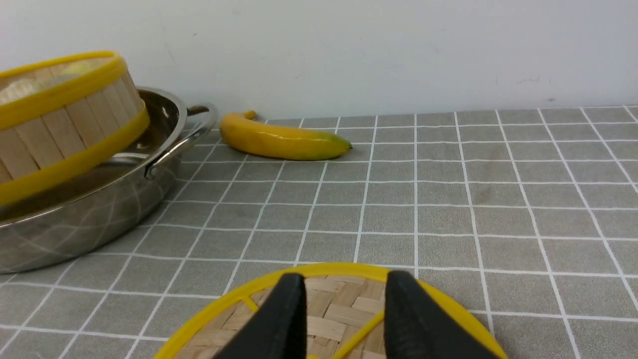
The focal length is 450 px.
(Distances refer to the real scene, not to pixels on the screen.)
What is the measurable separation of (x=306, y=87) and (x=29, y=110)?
0.296 metres

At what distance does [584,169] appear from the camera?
41.2cm

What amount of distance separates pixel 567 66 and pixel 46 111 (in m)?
0.502

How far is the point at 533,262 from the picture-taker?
0.324 metres

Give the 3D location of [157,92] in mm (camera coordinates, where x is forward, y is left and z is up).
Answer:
(483, 182, 101)

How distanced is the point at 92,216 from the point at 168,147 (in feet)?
0.267

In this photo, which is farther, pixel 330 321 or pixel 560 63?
pixel 560 63

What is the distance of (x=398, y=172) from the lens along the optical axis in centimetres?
44.9

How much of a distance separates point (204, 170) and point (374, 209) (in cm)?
20.7

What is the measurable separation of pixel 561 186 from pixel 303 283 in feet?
1.159

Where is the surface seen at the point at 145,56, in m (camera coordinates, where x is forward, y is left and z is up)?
(0.546, 0.219, 0.158)

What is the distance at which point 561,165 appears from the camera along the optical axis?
423 mm

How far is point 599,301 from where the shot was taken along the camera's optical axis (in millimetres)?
287

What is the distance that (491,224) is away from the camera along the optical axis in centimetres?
36.5

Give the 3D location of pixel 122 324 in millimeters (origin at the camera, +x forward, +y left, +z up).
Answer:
(326, 148, -98)

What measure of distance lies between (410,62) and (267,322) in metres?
0.468

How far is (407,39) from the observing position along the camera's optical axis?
498 millimetres

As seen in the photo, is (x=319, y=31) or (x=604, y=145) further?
(x=319, y=31)

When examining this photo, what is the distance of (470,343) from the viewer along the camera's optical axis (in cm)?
8.1

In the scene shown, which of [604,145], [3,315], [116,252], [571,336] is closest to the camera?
[571,336]

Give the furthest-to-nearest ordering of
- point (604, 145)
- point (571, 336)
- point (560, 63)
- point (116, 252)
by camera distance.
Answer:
point (560, 63)
point (604, 145)
point (116, 252)
point (571, 336)

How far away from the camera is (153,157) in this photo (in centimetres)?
37.7
